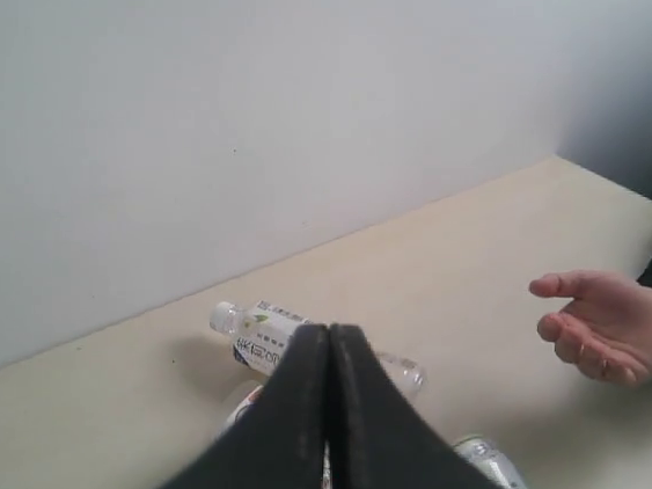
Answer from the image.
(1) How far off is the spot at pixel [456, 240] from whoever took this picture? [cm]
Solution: 75.1
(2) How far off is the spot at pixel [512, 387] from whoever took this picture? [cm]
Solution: 55.8
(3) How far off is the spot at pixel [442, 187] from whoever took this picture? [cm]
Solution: 82.2
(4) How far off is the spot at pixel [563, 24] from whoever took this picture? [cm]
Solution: 78.6
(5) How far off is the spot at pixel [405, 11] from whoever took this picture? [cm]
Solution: 59.8
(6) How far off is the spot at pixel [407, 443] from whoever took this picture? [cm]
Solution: 7.6
